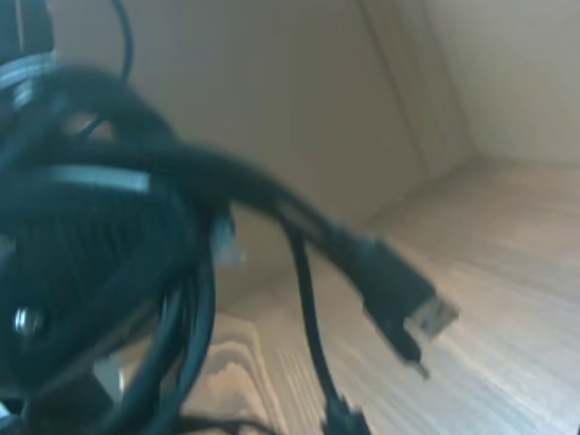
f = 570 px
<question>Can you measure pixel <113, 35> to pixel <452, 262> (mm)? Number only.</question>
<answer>636</answer>
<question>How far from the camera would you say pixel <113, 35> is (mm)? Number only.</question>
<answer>927</answer>
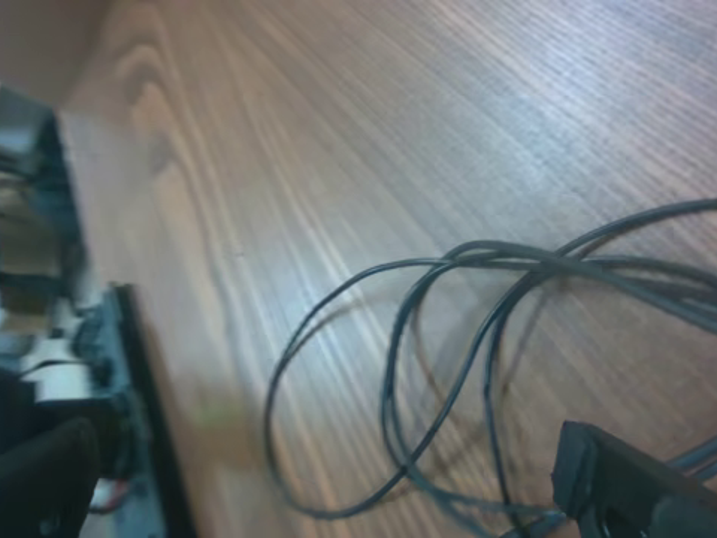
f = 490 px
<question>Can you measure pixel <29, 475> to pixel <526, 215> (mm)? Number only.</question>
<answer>220</answer>
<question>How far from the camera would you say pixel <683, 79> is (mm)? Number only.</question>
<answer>208</answer>
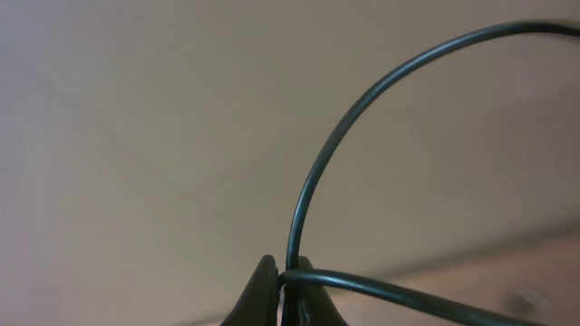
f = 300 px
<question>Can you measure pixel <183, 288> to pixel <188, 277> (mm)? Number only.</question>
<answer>39</answer>
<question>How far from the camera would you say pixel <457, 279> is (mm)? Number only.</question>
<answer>355</answer>
